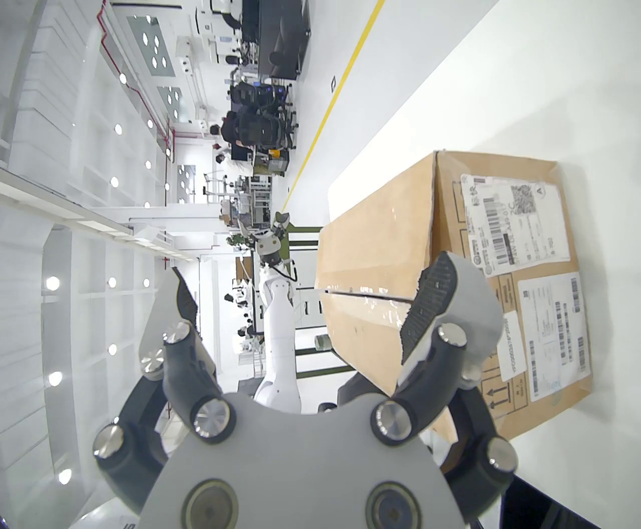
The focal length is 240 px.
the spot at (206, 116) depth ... 581.5 centimetres.
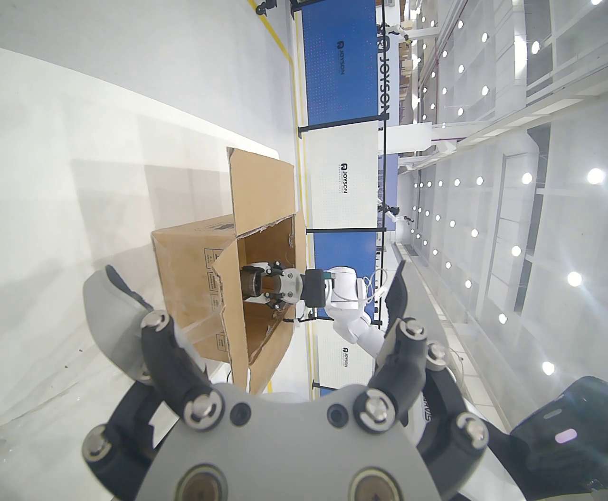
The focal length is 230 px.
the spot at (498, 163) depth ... 456.7 centimetres.
